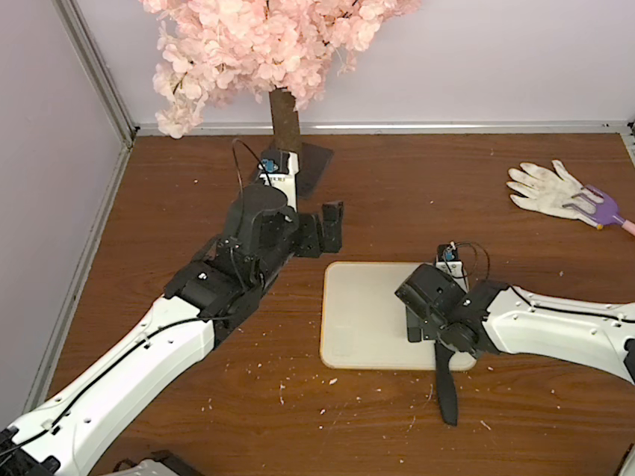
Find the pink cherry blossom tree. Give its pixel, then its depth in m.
(261, 16), 0.659 m
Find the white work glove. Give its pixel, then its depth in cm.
(535, 187), 112.3 cm
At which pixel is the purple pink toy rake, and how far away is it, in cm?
(606, 214), 106.5 cm
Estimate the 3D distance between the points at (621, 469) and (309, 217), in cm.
47.8
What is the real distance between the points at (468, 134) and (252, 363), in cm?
66.4
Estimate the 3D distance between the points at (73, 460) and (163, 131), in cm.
52.4
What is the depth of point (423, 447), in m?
0.81
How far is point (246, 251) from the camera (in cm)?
58.3
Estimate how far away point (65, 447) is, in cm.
42.0
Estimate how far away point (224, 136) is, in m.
1.25
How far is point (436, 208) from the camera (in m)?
1.10
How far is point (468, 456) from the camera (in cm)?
80.1
